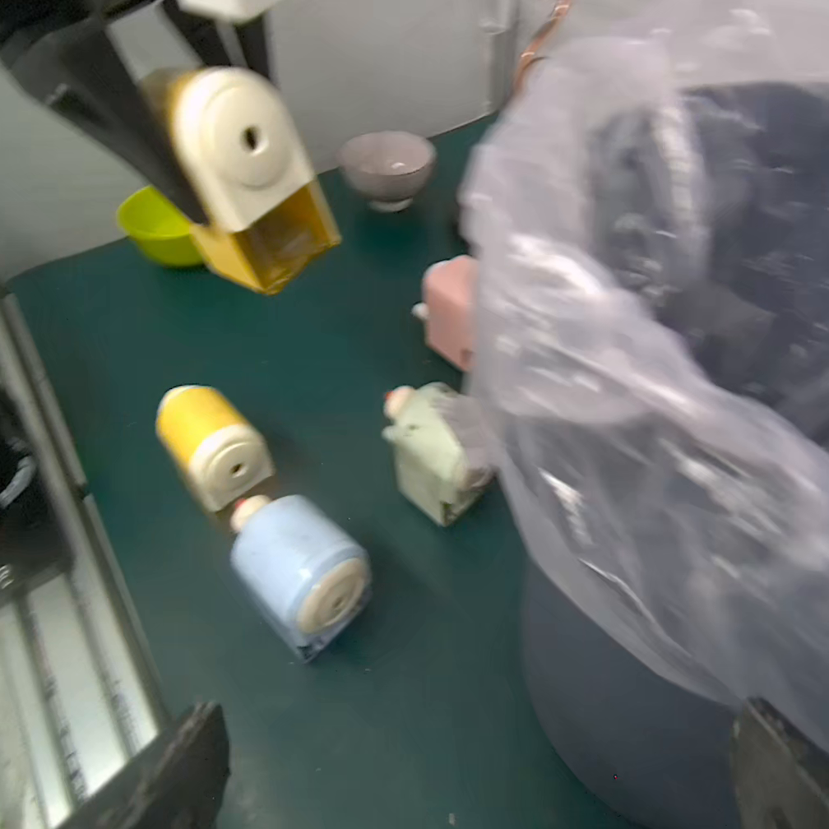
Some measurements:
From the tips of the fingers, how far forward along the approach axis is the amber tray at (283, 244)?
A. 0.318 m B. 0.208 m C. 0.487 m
B
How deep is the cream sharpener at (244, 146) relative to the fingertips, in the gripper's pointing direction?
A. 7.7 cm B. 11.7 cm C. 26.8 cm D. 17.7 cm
D
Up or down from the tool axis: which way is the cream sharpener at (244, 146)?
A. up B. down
A
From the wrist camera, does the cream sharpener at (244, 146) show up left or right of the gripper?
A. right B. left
B
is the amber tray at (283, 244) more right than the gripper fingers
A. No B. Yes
A
